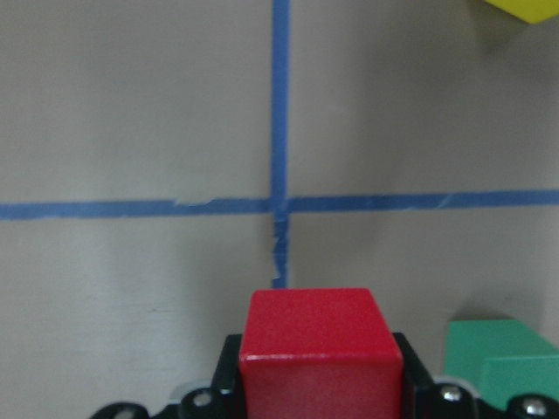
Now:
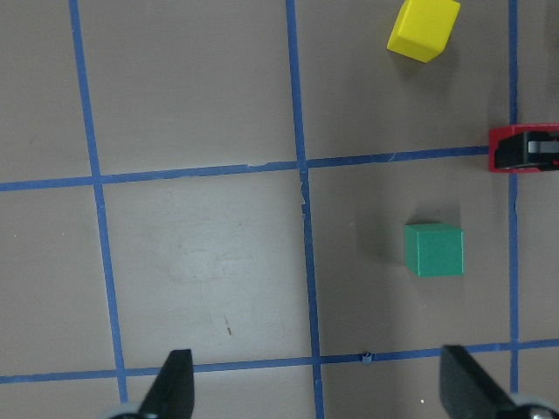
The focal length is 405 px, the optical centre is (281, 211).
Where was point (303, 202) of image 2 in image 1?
[276, 274]
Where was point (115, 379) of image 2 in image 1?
out of view
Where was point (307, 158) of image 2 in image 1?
[289, 194]
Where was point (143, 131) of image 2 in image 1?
out of view
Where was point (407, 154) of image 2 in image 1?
[471, 199]
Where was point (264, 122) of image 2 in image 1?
[209, 120]
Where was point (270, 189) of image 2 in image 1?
[215, 249]
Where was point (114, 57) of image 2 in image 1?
out of view
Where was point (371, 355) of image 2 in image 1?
out of view
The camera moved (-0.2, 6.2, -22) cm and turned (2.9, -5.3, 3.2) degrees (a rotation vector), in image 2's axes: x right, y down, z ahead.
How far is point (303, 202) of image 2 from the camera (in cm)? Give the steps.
Same point in image 1: (276, 274)
Lens distortion: small
Corrected for the turn = (276, 274) rotated by (-2.9, 5.3, -3.2) degrees = (318, 295)
Shift in y = 295 − 202 = 93 px
Pixels from centre = 295 − 211 = 84 px
Depth = (focal length × move down − pixels from centre × move ahead) ÷ shift = (405 × 6.2 − 84 × (-22)) ÷ 93 = (2511 − (-1848)) ÷ 93 = 4359 ÷ 93 = 46.9 cm
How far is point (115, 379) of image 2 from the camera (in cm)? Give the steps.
Same point in image 1: out of view, so can't triangulate
Depth ≈ 49.8 cm
